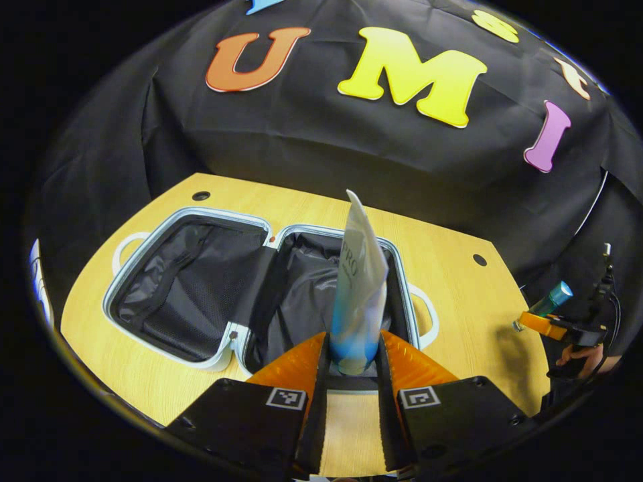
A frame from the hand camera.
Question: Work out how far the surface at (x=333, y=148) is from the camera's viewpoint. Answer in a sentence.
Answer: Measured from the camera, the surface at (x=333, y=148) is 49 centimetres away.

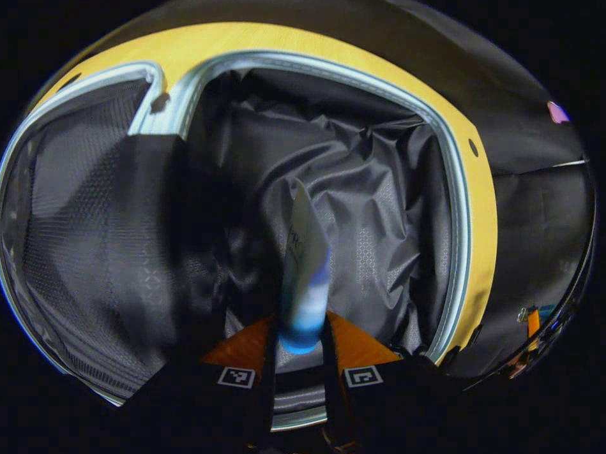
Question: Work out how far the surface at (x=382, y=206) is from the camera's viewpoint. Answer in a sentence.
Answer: Measured from the camera, the surface at (x=382, y=206) is 18 centimetres away.

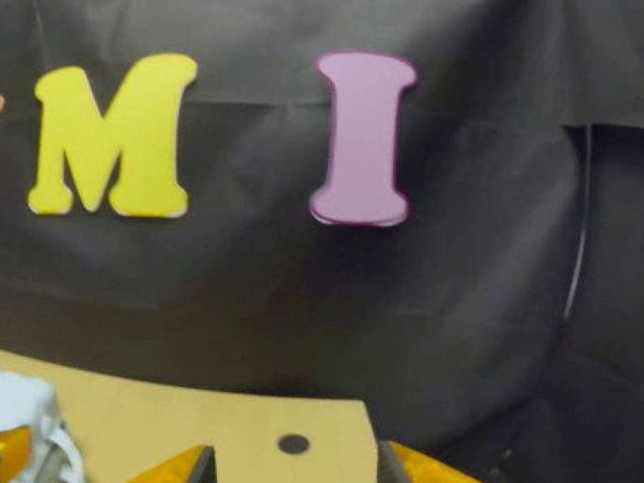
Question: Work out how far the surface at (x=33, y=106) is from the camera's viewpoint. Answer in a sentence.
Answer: Measured from the camera, the surface at (x=33, y=106) is 72 centimetres away.

